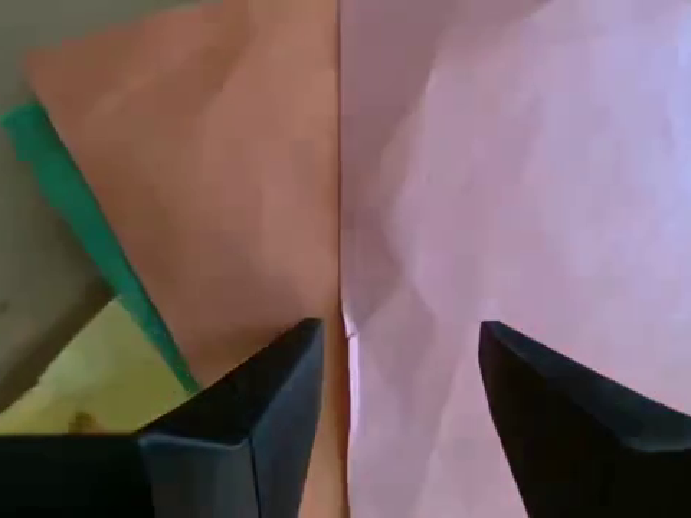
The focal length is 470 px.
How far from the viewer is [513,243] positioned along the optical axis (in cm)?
14.1

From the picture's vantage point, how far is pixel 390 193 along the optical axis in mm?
122

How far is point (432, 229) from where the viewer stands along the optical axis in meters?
0.128

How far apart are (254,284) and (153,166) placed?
0.033 metres

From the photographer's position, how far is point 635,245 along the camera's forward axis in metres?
0.163

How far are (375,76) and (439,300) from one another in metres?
0.062

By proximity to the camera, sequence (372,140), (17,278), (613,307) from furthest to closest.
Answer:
(613,307) > (372,140) > (17,278)

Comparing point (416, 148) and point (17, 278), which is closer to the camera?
point (17, 278)

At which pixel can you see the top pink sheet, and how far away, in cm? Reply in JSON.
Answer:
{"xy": [563, 187], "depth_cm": 14.7}

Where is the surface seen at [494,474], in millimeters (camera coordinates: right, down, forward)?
(47, 67, 144)

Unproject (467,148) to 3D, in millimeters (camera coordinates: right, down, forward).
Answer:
(34, -31, 130)

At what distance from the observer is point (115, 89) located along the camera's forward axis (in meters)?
0.095

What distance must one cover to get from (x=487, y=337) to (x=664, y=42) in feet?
0.461

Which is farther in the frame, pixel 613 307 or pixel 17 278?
pixel 613 307

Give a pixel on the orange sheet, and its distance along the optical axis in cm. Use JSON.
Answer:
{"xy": [212, 187], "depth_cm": 10.3}

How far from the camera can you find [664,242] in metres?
0.169

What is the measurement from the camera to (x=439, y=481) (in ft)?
0.448

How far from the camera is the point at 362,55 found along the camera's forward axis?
0.115m

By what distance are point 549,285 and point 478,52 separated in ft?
0.245
